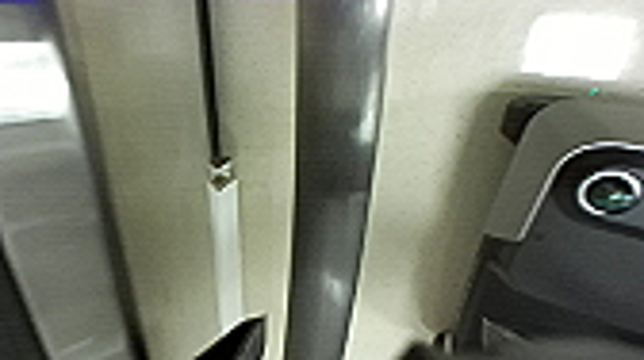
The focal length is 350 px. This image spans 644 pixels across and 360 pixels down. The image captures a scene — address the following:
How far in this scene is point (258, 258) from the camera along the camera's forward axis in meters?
1.021

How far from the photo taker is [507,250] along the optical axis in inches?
18.80

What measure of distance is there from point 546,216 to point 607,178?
0.248 ft

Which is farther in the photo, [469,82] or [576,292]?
[469,82]

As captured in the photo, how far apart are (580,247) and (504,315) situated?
0.619ft

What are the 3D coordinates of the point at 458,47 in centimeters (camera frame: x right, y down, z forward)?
(25.0, -24.2, 63.2)

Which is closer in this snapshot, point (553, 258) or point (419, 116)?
point (553, 258)

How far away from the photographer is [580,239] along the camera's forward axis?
41.6cm

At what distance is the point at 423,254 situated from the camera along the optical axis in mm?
824

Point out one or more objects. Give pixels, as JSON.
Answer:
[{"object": "dark grey vertical bar", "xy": [331, 174]}]

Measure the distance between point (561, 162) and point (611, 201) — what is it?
0.064m

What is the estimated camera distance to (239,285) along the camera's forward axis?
1.015m

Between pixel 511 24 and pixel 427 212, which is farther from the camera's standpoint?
pixel 427 212

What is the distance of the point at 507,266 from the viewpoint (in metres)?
0.478

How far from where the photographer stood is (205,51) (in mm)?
730

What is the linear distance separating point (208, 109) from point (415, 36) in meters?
0.460

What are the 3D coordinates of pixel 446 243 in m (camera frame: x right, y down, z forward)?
(0.286, 0.145, 0.791)

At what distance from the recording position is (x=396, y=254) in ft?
2.794
